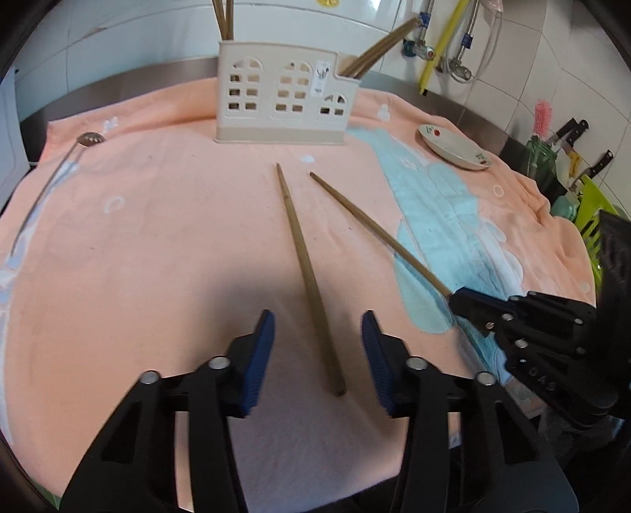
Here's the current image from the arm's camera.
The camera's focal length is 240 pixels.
Q1. How far back from the lens is the spot at pixel [154, 285] (centimetres)?
A1. 14 centimeters

Q2. Give an estimate of the distance between the spot at pixel [154, 285] and the spot at pixel [336, 449]. Report lengths in centimetres.
A2. 15 centimeters

Q3. Find which of the spot at pixel [379, 144] and the spot at pixel [344, 461] lies farther from the camera.
A3. the spot at pixel [379, 144]

Q4. Determine whether the spot at pixel [356, 204] is positioned farther from the camera than the spot at pixel [491, 86].
A4. no

Q5. Does the gap between the lens and the spot at pixel [478, 154] exceed 18 centimeters?
A5. yes

